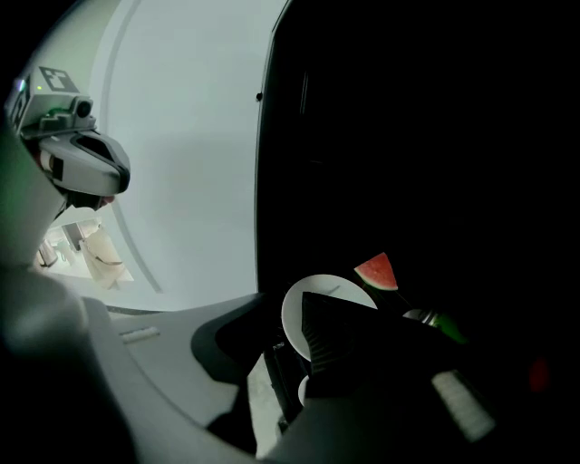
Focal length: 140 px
Prompt: Estimate depth: the point at (x=268, y=106). [centimetres]
Response: ~10.7 centimeters.

Prompt: Give a pixel on a watermelon slice, and its distance along the optical axis in centimetres.
Response: (x=377, y=272), 22.8 centimeters

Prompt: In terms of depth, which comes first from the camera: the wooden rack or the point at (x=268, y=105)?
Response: I don't see the wooden rack anywhere in the frame.

